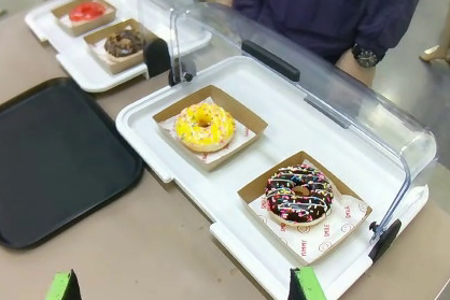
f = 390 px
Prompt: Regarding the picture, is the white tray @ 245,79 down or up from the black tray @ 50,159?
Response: Up

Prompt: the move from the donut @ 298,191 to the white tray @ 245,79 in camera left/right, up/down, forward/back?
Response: 0.05 m left, 0.20 m up, 0.23 m forward

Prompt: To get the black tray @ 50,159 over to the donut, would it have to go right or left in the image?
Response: Right

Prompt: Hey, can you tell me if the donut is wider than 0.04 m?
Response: Yes

